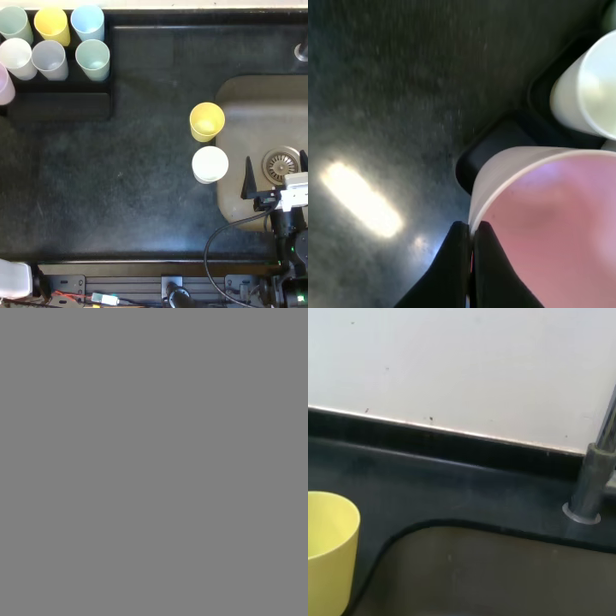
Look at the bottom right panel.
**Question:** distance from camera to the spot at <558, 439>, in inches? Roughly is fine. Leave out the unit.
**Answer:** 19

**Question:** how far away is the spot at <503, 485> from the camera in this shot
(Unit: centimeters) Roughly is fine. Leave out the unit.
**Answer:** 45

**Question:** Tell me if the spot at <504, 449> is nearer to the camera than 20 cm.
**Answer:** no

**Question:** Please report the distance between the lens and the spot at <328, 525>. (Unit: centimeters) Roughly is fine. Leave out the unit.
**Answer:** 27

